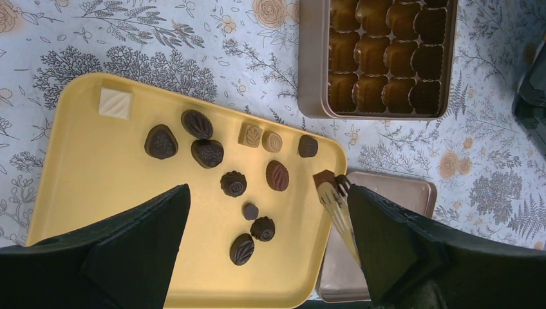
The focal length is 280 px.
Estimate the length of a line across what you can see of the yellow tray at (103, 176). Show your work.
Physical size ≈ 31.3 cm
Edge pixels: (45, 163), (325, 245)
Size in pixels = √((325 - 45)² + (245 - 163)²) = 292 px
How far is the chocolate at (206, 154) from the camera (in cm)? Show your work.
Physical size ≈ 3.2 cm
Edge pixels: (192, 154), (223, 154)
Size in pixels = 223 - 192 = 31 px
Distance from the camera = focal length · physical size / size in pixels = 280 · 3.2 / 31 = 28.9 cm
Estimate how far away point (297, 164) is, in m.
0.338
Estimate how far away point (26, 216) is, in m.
0.245
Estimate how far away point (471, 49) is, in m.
0.432
